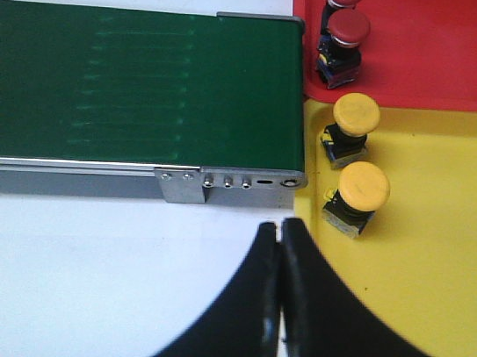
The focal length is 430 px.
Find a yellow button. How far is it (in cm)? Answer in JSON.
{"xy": [364, 186], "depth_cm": 31.4}
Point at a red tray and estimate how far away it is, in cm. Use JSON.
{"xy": [463, 10], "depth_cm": 50.9}
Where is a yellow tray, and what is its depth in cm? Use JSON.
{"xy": [455, 262], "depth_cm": 36.7}
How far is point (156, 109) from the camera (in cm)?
34.1
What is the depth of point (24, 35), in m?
0.363
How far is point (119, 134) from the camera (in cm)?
32.7
